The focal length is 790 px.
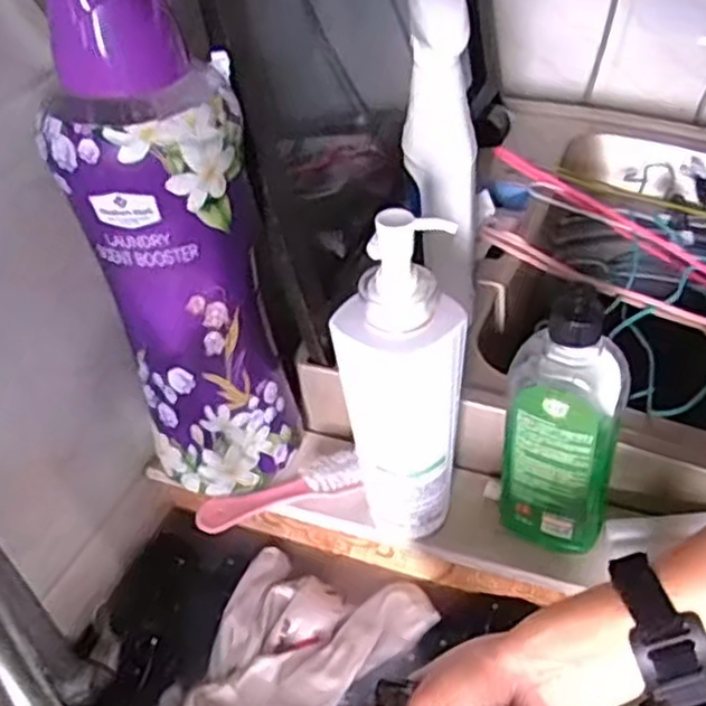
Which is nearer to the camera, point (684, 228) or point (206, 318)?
point (206, 318)

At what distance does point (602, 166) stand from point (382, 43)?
1.295ft

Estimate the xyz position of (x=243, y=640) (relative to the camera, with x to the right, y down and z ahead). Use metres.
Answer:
(-0.081, 0.216, 0.592)

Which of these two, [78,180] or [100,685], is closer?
[78,180]

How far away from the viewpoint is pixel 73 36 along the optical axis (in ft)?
1.43

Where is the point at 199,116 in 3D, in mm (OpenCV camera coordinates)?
(-81, -127, 446)

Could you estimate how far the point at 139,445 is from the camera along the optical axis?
0.63 meters

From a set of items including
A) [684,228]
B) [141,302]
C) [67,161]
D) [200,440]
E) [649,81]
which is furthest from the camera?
[649,81]

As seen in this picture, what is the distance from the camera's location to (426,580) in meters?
0.62

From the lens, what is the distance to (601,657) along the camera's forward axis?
0.37 m

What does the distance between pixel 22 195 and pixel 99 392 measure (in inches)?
6.10

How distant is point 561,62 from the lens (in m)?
1.07

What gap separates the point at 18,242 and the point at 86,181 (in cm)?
7.3

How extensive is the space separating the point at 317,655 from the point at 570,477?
0.769 feet

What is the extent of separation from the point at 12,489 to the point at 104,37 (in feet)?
0.94

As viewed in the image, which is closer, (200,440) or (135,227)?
(135,227)

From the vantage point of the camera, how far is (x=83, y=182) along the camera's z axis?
45.4 centimetres

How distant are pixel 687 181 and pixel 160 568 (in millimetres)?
695

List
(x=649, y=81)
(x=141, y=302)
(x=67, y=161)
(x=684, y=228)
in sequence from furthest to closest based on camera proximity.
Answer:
(x=649, y=81) > (x=684, y=228) > (x=141, y=302) > (x=67, y=161)

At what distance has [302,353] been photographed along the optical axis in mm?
642

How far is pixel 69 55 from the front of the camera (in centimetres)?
44.1

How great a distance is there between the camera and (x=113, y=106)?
17.91 inches

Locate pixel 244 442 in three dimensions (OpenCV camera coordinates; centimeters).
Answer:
(-7.8, 6.6, 58.7)
